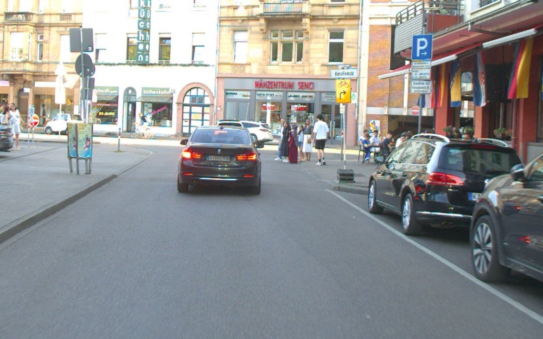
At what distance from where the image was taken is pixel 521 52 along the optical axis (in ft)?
60.6

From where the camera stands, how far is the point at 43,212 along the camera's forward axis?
37.7 ft

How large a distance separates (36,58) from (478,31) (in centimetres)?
4846

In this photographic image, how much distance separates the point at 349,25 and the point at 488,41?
3372cm

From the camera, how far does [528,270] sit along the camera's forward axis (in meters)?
7.41

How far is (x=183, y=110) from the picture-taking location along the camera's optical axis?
56.4 m

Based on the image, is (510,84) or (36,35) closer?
(510,84)

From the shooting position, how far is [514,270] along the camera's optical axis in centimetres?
802

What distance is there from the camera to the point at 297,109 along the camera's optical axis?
53.4 m

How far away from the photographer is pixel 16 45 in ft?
200

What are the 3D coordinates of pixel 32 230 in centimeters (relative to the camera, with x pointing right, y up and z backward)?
(-336, -81, -1046)

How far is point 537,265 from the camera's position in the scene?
23.7ft

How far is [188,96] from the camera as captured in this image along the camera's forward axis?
184 feet

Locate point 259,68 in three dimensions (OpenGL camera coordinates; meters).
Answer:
(-0.85, 7.02, -54.06)

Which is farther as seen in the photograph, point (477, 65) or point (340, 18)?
point (340, 18)

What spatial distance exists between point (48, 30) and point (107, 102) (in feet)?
25.5

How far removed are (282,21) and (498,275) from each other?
46.7 meters

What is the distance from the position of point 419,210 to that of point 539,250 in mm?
3648

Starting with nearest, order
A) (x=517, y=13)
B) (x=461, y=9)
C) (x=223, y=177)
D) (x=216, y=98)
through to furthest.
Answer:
(x=223, y=177), (x=517, y=13), (x=461, y=9), (x=216, y=98)

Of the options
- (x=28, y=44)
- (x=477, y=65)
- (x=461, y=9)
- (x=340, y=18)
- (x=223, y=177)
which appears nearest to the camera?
(x=223, y=177)

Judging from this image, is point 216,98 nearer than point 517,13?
No

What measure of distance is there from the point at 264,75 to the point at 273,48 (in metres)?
4.36

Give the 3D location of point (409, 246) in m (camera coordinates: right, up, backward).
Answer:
(1.84, -0.97, -10.09)
